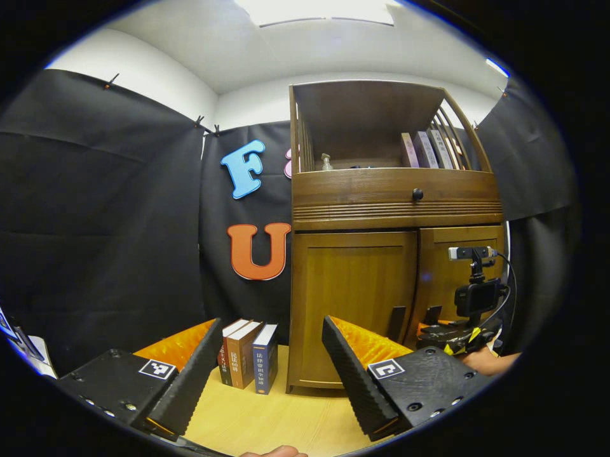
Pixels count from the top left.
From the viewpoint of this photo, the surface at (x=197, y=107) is 59.7 inches away.
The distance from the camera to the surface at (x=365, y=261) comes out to 15.8 inches.
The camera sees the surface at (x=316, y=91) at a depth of 22.5 inches.
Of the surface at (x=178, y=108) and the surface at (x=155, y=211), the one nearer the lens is the surface at (x=155, y=211).
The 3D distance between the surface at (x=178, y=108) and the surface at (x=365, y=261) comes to 79.4 inches.
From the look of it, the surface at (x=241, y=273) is 35.2 inches from the camera.
